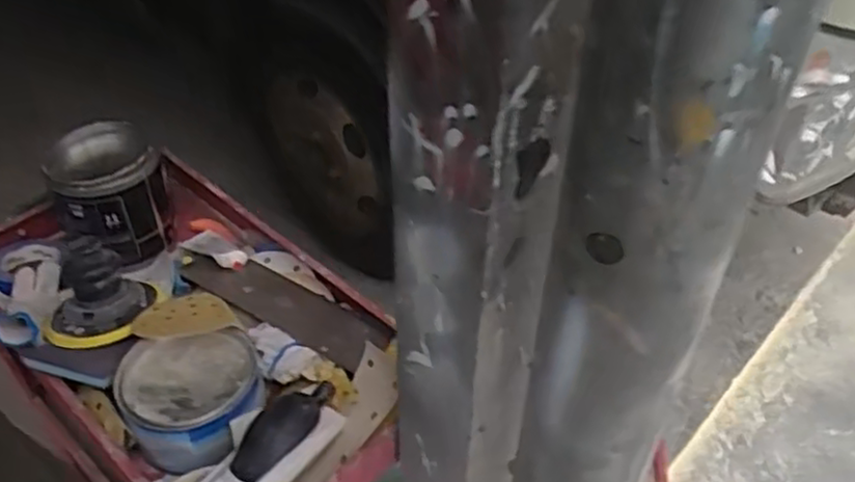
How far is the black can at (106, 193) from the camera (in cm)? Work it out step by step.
Edges: (124, 120), (124, 265)
Actual span ≈ 20.9 cm
Span in pixels = 265 - 120 = 145 px
Focal length ≈ 760 px
Distance = focal length * actual span / span in pixels = 760 * 20.9 / 145 = 109.5 cm
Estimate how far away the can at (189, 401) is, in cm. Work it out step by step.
Edges: (114, 398), (266, 398)
Actual span ≈ 17.1 cm
Span in pixels = 266 - 114 = 152 px
Distance = focal length * actual span / span in pixels = 760 * 17.1 / 152 = 85.5 cm
